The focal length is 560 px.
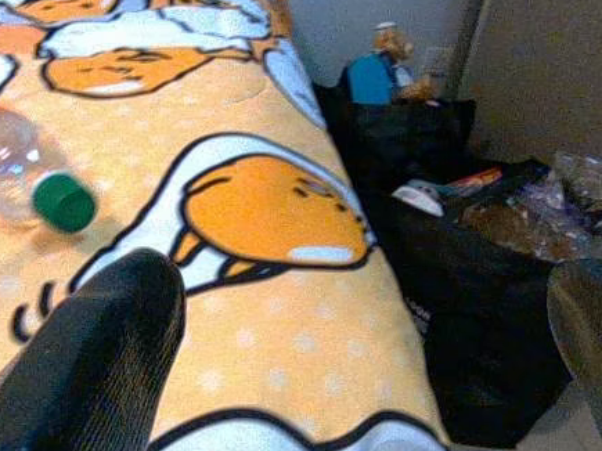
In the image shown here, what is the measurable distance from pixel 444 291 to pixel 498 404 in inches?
8.17

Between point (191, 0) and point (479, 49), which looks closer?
point (191, 0)

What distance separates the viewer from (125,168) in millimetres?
364

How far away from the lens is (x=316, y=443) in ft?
0.82

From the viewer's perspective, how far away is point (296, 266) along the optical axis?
0.32 m

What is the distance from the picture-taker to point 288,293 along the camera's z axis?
30.0 centimetres

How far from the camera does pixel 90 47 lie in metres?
0.51

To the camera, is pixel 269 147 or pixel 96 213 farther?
pixel 269 147

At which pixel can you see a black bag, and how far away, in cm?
[472, 316], 85.9 cm

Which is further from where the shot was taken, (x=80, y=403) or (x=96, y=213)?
(x=96, y=213)

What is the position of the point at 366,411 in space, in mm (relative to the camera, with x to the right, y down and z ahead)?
(31, 89, 268)

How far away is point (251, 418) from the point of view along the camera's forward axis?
9.74 inches

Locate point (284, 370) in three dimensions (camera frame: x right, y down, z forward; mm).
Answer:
(-8, 68, 267)

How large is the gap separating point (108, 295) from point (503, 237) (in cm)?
86.3

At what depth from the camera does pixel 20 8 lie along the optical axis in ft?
1.87

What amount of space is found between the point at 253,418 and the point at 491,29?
3.927ft

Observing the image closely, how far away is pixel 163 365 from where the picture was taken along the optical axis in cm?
9.3
